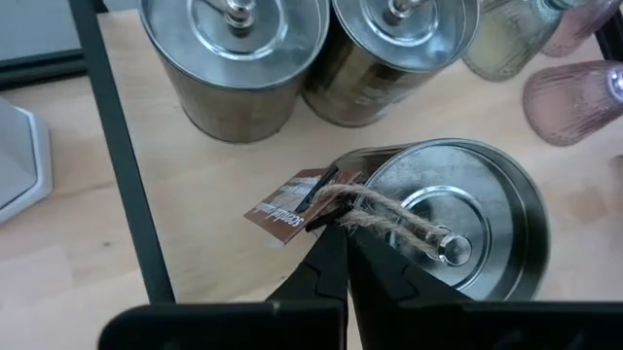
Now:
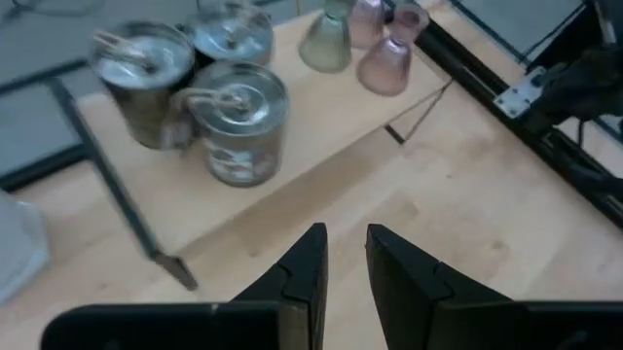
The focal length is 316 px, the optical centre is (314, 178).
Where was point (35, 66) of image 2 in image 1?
out of view
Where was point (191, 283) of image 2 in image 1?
hidden
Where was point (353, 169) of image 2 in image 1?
hidden
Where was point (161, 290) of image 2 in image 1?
hidden
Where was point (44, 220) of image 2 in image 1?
[51, 136]
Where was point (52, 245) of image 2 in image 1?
[55, 173]
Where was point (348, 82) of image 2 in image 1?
[507, 99]
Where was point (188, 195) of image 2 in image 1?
[238, 222]
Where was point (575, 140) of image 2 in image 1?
out of view
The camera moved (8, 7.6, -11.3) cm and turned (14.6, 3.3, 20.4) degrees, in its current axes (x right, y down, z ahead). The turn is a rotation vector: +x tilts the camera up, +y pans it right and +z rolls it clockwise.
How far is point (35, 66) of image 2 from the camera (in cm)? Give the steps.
Same point in image 1: out of view, so can't triangulate
Depth by eye ≈ 140.1 cm
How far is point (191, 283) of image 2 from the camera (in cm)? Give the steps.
Same point in image 1: hidden, so can't triangulate
Depth by eye ≈ 39.0 cm
